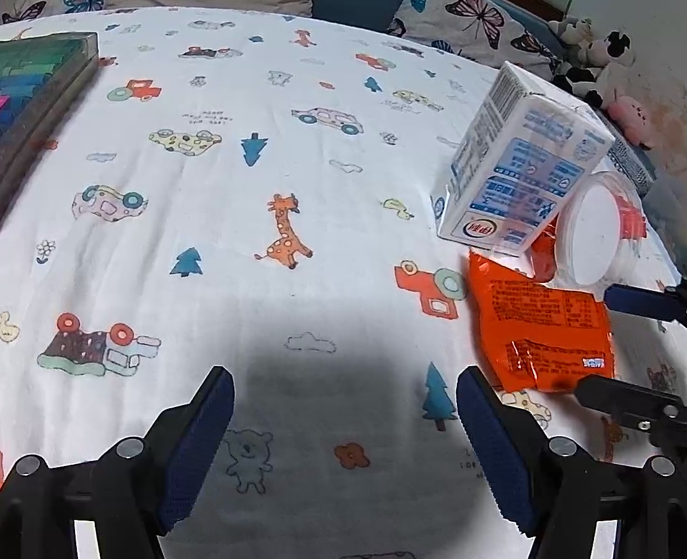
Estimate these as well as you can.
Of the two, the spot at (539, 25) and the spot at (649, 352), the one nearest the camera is the spot at (649, 352).
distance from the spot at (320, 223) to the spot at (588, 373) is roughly 0.172 m
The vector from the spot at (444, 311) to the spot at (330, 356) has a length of 0.069 m.
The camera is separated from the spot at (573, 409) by 0.183 m.
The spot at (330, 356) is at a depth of 0.167 m.
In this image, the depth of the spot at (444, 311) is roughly 0.197 m.
